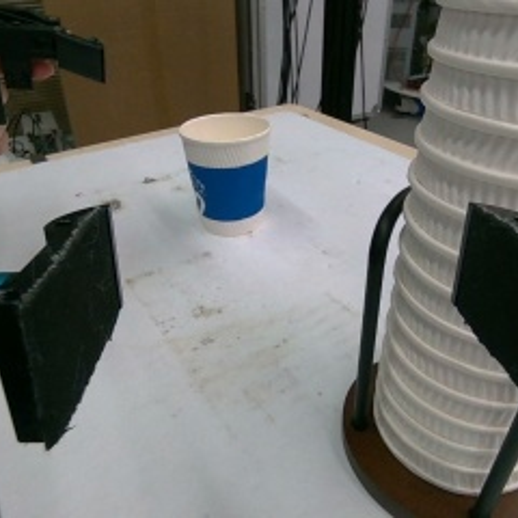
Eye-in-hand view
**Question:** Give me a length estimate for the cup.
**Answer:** 4.6 inches

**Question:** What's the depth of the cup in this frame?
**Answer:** 14.9 inches

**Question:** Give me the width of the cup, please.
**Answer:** 2.5 inches

